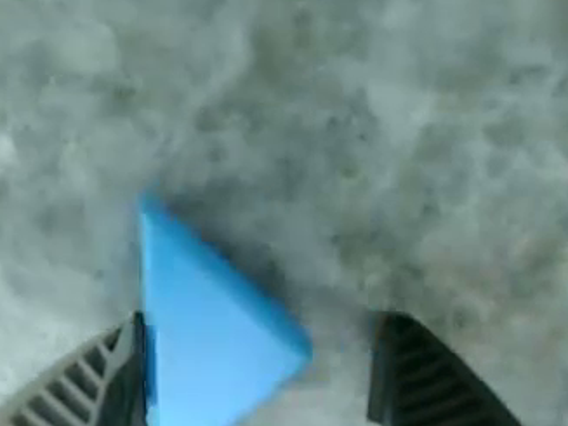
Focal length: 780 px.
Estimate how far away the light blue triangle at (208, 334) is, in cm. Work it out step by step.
Physical span ≈ 2.4 cm
Edges: (148, 337), (306, 330)
Span in pixels = sqrt((306 - 148)^2 + (337 - 330)^2) = 158 px
Depth = focal length * physical span / span in pixels = 780 * 2.4 / 158 = 11.8 cm
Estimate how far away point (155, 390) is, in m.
0.117
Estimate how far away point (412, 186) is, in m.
0.112
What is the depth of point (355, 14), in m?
0.103
